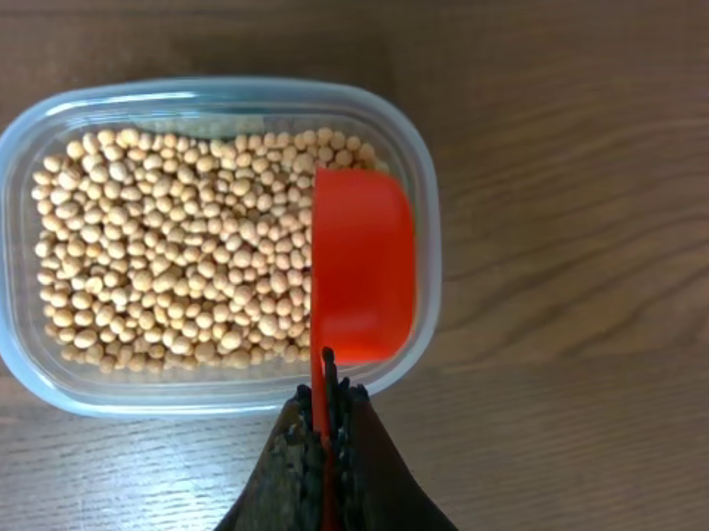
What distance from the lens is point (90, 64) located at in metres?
0.221

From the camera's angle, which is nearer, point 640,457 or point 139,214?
point 139,214

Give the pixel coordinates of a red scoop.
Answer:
(361, 264)

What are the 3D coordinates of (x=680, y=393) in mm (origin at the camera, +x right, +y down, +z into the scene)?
(182, 72, 285)

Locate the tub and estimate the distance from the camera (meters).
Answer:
(12, 280), 0.158 meters

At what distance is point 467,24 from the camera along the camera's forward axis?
0.253 metres

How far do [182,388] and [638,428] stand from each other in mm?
251

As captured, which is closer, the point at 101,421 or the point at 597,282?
the point at 101,421

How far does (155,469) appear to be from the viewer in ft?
0.774

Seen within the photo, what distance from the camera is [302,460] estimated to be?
0.067 m

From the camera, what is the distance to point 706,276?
0.284 metres

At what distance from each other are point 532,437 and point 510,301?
76 mm

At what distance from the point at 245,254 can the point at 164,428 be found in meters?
0.115

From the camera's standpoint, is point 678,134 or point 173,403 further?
point 678,134

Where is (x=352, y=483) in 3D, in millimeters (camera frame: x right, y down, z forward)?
(0, 28, 62)

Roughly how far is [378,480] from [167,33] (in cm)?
23.7

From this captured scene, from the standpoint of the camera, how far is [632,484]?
283 mm

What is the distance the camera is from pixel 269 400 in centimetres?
17.7

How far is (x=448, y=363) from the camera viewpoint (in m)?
0.260
